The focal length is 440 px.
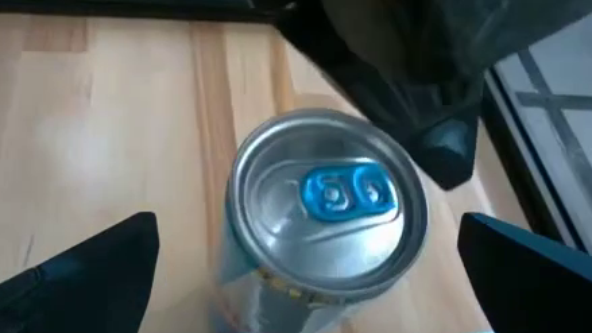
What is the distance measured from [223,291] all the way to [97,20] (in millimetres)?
238

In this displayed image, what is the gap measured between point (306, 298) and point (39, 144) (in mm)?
205

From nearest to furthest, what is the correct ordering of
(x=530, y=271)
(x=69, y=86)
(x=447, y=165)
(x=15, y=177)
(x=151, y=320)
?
1. (x=530, y=271)
2. (x=447, y=165)
3. (x=151, y=320)
4. (x=15, y=177)
5. (x=69, y=86)

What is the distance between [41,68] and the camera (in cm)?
26.8

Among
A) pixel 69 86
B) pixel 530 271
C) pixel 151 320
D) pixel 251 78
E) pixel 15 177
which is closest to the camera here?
pixel 530 271

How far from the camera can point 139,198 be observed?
0.784 feet

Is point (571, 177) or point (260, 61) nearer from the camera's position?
point (260, 61)

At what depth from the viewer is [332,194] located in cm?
11.1

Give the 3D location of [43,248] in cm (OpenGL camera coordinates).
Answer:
(-12.6, -4.1, -21.4)

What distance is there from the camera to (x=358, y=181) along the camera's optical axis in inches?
4.53

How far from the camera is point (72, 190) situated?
23.3cm

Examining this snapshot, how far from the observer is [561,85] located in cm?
172.6

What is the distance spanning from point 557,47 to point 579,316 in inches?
83.42

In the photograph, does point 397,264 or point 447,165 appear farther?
point 447,165

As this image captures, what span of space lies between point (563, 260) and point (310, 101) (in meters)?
0.23

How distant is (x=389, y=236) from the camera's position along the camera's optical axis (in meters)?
0.11

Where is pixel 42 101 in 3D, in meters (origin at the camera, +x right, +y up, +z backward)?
(-0.152, 0.039, -0.256)

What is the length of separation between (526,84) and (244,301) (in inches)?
71.86

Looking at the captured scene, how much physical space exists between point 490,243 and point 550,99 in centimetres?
183.3

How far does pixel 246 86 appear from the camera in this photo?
0.970 ft

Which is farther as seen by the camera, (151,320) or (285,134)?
(151,320)

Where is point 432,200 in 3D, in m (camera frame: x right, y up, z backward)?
(0.086, -0.021, -0.282)

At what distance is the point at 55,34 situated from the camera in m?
0.28
